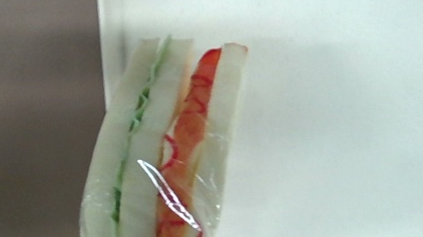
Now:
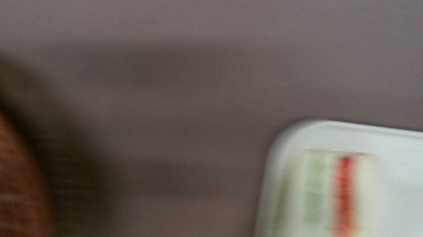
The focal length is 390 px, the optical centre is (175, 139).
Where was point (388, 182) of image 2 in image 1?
[230, 1]
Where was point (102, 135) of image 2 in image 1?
out of view
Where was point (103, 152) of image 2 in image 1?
out of view
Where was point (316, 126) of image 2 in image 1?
out of view
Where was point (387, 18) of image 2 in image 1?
out of view
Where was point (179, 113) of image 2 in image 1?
out of view
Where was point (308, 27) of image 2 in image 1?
out of view
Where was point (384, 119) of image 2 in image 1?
out of view
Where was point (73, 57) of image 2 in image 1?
out of view
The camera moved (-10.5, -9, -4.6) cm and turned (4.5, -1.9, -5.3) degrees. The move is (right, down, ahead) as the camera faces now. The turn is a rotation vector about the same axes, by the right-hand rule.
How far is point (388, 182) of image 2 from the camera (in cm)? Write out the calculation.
In image 1: (230, 1)
Lens distortion: small
Corrected for the turn = (230, 1) rotated by (-4.5, 1.9, 5.3) degrees = (253, 40)
Parallax in y = 40 − 182 = -142 px
Pixels from centre = 40 − 139 = -99 px
Depth = (focal length × move down − pixels from centre × move ahead) ÷ parallax = (390 × (-9) − (-99) × (-4.6)) ÷ (-142) = (-3510 − 455.4) ÷ (-142) = -3965.4 ÷ (-142) = 27.9 cm
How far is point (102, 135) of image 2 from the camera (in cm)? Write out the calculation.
In image 1: out of view, so can't triangulate
Depth ≈ 31.8 cm
